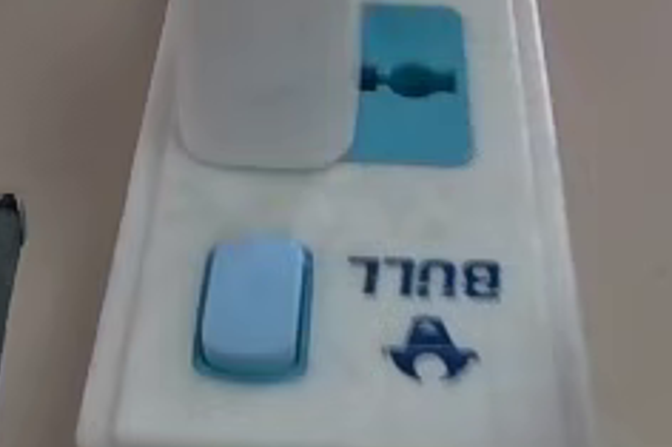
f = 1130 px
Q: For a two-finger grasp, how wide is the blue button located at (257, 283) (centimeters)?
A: About 1.2 centimeters.
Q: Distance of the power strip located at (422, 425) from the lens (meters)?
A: 0.119 meters from the camera.
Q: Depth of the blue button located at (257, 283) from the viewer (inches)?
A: Depth: 5.0 inches.
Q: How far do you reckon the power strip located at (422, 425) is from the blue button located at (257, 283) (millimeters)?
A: Around 24 millimeters.
